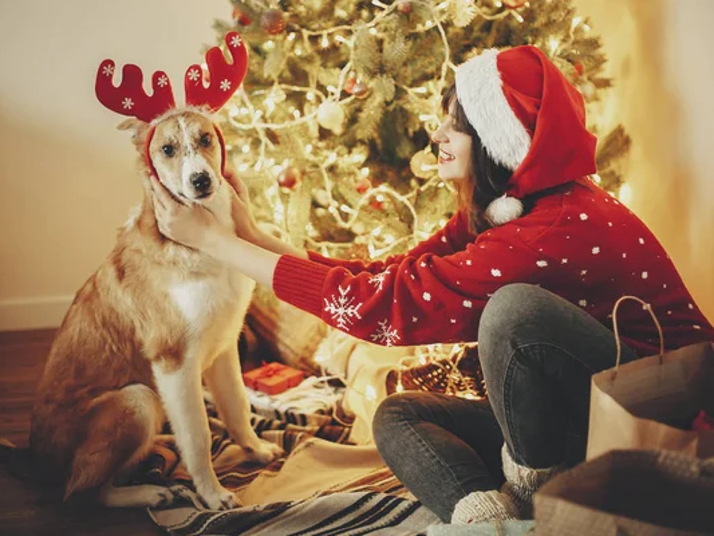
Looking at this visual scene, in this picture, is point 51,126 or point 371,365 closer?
point 371,365

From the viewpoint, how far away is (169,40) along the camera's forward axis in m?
2.92

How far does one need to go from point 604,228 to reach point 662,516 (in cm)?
58

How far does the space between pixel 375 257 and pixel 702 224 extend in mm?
965

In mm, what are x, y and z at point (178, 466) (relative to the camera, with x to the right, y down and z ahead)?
(-488, 545, 2001)

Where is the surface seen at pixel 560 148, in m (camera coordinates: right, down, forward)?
(0.40, -0.23, 1.43)

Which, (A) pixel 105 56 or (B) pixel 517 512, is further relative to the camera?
(A) pixel 105 56

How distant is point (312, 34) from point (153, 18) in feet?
3.31

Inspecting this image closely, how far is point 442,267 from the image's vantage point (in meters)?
1.49

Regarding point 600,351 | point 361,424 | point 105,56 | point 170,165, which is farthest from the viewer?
point 105,56

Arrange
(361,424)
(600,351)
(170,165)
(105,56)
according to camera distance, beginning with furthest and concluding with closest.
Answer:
(105,56) → (361,424) → (170,165) → (600,351)

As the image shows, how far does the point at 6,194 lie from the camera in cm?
295

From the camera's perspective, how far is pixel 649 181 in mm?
2385

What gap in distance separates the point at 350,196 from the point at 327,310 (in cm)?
86

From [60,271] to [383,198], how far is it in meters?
1.56

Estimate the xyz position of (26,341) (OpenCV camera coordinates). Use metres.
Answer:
(-1.33, 0.29, 2.94)

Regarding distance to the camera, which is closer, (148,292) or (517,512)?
(517,512)

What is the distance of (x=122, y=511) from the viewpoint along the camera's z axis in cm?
180

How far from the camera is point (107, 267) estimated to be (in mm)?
1783

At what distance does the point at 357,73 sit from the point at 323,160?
30 centimetres

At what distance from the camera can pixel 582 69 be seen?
2.18 meters

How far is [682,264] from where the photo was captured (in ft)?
7.38

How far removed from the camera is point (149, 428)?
1.74 meters
